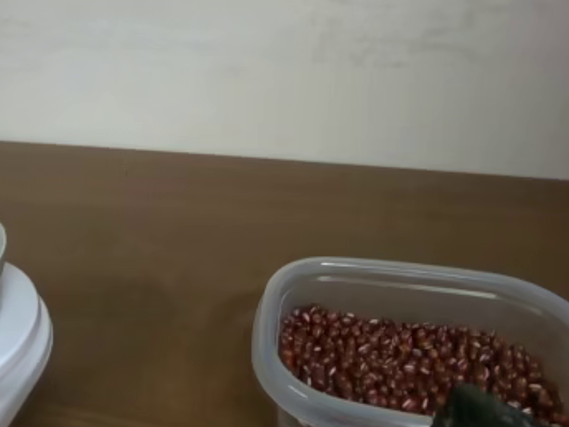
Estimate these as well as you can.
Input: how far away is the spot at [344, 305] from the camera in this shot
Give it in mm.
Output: I'd say 320 millimeters.
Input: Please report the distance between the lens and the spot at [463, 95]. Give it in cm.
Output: The camera is 59.0 centimeters from the spot at [463, 95].
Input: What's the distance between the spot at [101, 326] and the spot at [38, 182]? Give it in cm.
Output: My estimate is 24.8 centimeters.
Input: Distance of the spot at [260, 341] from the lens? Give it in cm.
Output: Roughly 25.8 centimeters from the viewpoint.
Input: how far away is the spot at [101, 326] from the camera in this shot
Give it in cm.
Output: It's 35.6 centimeters away.
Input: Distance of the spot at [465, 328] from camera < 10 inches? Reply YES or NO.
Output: NO
